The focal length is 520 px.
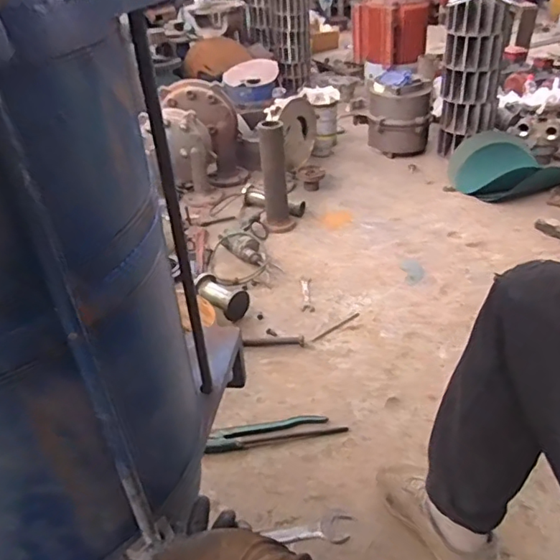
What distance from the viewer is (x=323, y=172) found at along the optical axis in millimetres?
2066

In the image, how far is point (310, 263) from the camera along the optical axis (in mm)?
1658

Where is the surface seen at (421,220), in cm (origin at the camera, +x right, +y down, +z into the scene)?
(49.9, -20.8, 183.5)

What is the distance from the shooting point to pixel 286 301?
5.014 ft

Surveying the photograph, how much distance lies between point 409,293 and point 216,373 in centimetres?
89.2

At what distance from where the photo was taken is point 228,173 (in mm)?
2149

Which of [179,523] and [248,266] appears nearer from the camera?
[179,523]

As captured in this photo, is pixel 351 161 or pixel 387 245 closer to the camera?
pixel 387 245

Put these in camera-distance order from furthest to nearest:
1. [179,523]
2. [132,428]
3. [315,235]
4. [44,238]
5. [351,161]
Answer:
[351,161] → [315,235] → [179,523] → [132,428] → [44,238]

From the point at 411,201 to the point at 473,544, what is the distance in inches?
52.91

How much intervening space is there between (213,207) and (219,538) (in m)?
1.587

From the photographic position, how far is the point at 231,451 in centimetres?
109.3

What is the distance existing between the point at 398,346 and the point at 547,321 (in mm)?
763

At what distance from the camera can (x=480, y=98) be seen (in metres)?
2.048

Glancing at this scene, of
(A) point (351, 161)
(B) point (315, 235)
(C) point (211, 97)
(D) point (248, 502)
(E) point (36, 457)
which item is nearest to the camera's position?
(E) point (36, 457)

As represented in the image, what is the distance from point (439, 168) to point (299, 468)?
4.873 feet

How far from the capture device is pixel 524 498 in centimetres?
96.5

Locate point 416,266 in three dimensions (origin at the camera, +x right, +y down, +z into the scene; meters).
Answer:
(0.428, -0.043, 1.618)

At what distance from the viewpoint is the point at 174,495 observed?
60.0 centimetres

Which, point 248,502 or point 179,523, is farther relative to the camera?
point 248,502

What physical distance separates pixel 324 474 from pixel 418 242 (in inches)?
36.32

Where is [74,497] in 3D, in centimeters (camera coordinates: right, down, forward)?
(-18.7, 19.9, 48.4)

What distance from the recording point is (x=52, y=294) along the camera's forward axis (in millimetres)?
378
